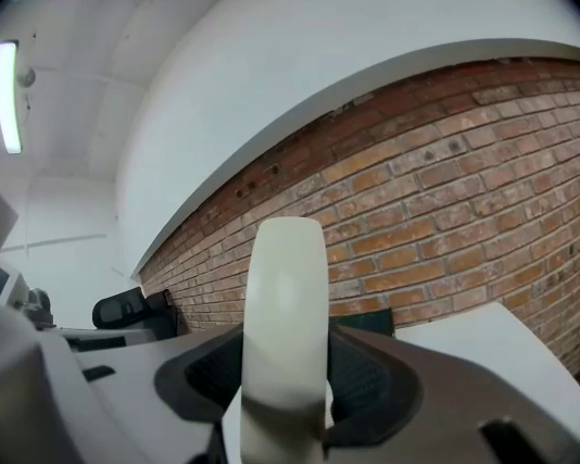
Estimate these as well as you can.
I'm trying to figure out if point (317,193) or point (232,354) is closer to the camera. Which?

point (232,354)

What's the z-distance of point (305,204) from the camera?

0.537 m

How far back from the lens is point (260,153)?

0.547 m

